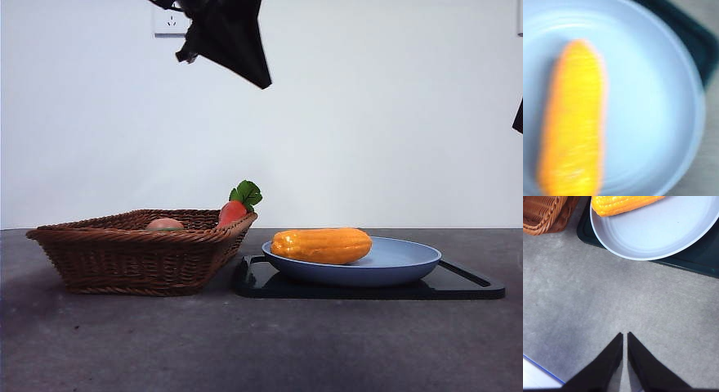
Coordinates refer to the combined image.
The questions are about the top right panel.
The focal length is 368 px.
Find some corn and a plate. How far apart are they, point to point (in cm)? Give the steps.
Corn: pixel (573, 123), depth ≈ 28.2 cm
Plate: pixel (658, 84), depth ≈ 36.2 cm
Offset across the image ≈ 7.9 cm
Depth offset = 36.2 - 28.2 = 8.0 cm
Straight-line distance = √(offset across the image² + depth offset²) = √(7.9² + 8.0²) = 11.2 cm
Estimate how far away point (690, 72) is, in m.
0.345
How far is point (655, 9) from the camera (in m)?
0.382
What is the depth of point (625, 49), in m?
0.360
